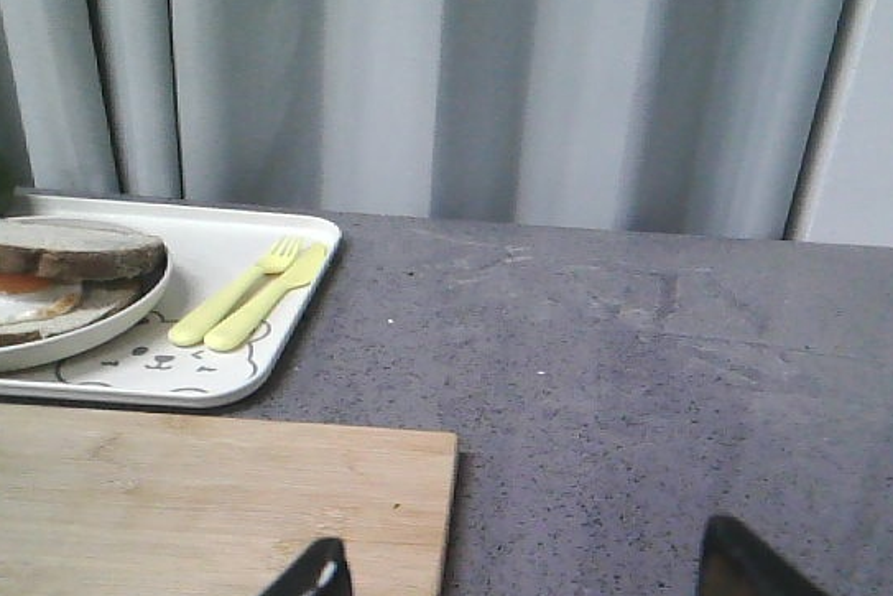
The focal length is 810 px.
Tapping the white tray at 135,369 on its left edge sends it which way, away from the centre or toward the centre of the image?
toward the centre

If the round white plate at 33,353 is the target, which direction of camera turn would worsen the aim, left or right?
right

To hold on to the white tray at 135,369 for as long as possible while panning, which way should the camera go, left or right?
left

